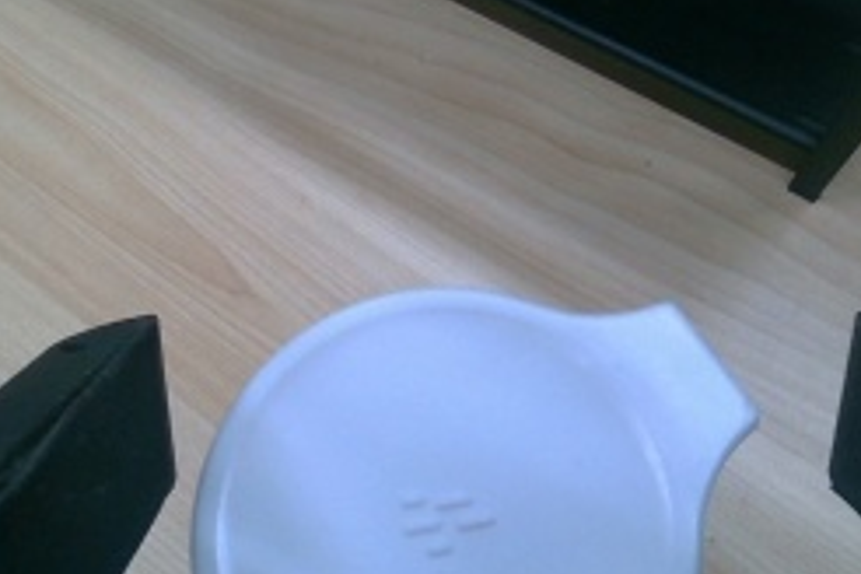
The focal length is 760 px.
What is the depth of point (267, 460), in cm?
9.2
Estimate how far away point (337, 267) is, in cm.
25.0
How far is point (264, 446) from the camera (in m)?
0.093
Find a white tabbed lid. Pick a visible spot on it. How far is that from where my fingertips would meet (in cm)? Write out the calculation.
Where the fingertips would meet: pixel (486, 338), depth ≈ 11.2 cm
White tabbed lid: pixel (449, 505), depth ≈ 8.9 cm
Ahead = object depth − fingertip depth = 8.9 − 11.2 = -2.3 cm
Right of the fingertips ≈ -0.6 cm
Down from the fingertips ≈ 1.8 cm
Distance = √(ahead² + right² + down²) = √((-2.3)² + (-0.6)² + 1.8²) = 3.0 cm
